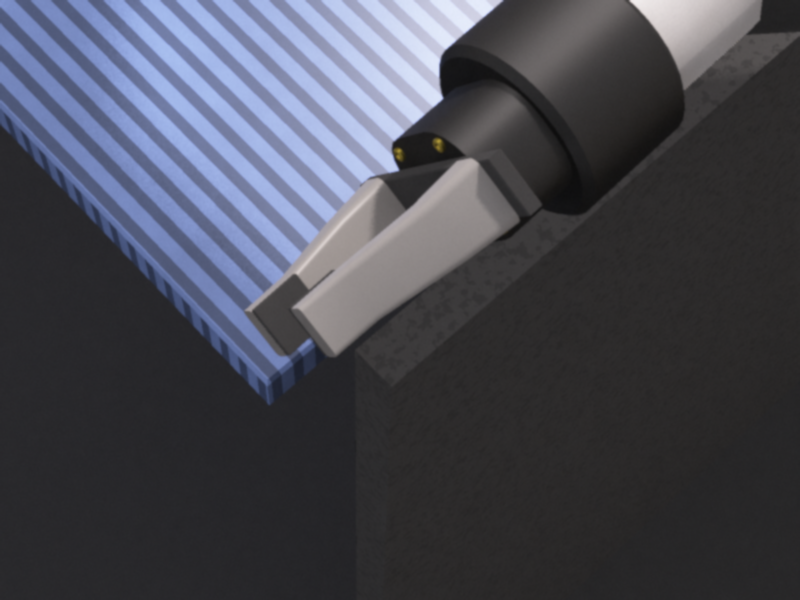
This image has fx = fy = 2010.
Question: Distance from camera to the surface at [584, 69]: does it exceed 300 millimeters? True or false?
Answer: True.

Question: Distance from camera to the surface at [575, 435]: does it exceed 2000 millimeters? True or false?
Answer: False.

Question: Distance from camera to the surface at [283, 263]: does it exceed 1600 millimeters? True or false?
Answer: False.

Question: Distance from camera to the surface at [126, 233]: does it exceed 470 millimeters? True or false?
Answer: True.

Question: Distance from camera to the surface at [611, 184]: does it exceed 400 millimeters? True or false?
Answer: True.

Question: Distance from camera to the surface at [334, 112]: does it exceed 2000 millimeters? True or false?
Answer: False.

